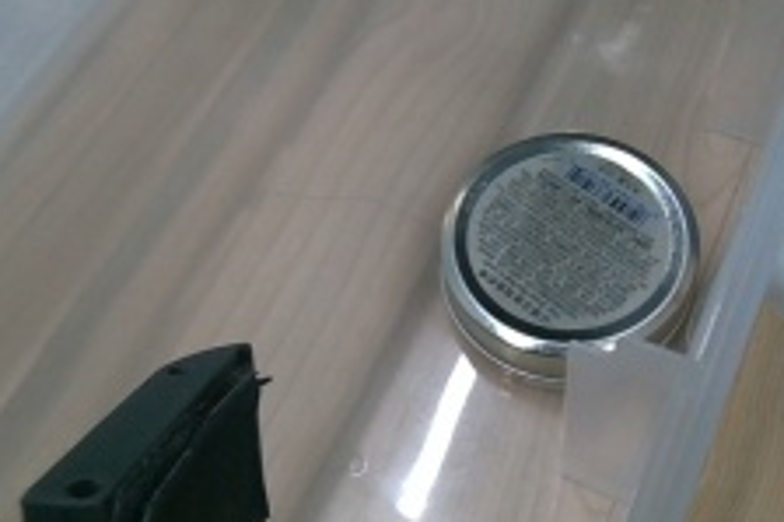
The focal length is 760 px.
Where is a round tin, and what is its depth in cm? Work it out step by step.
Location: (568, 225)
Edge pixels: (445, 300), (685, 201)
Span in the image = √((685 - 445)² + (300 - 201)²) = 260 px
True span ≈ 6.9 cm
Depth = focal length × true span / span in the image = 760 × 6.9 / 260 = 20.2 cm
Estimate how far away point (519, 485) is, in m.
0.202
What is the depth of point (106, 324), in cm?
23.5
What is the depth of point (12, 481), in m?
0.218
